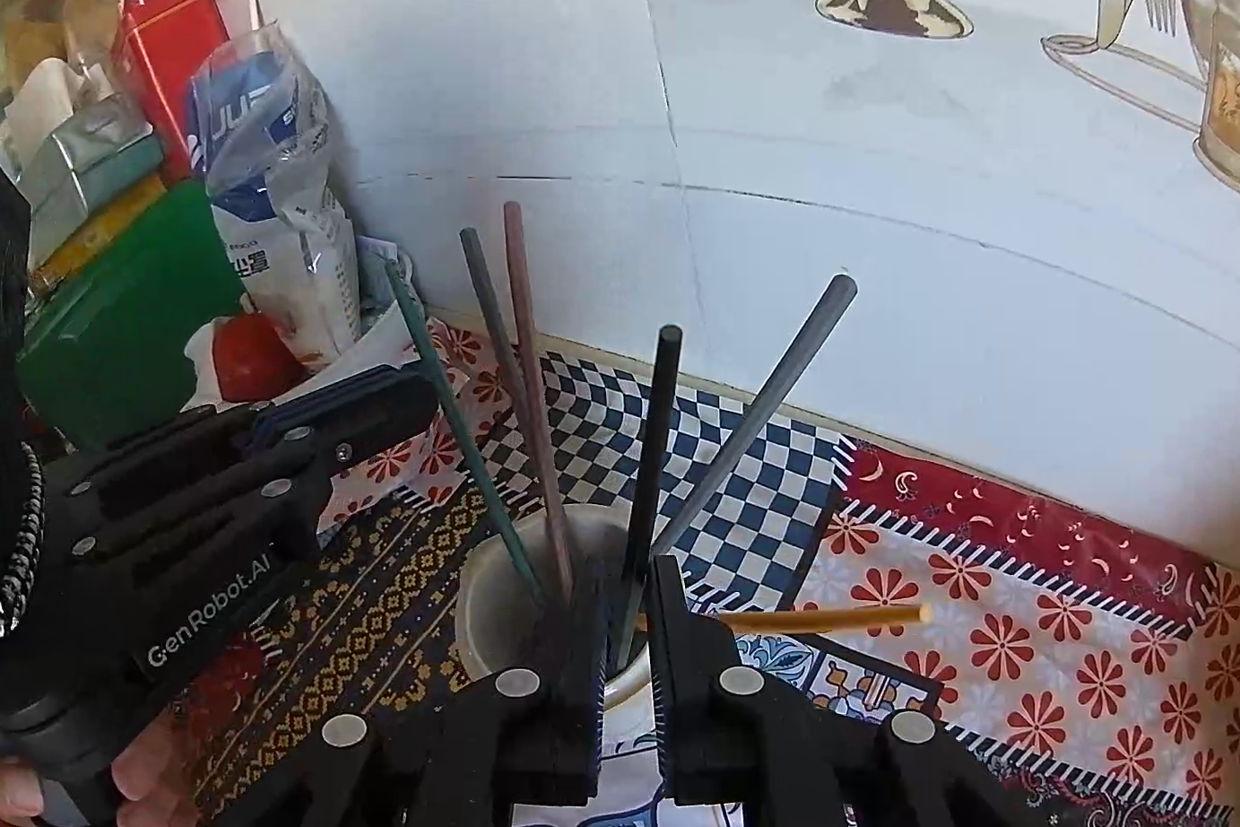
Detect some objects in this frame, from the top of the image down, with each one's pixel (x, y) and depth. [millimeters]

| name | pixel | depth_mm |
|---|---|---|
| clear plastic bag | [260, 150] | 245 |
| gray stick | [841, 291] | 142 |
| black stick | [657, 421] | 145 |
| white cup | [495, 616] | 222 |

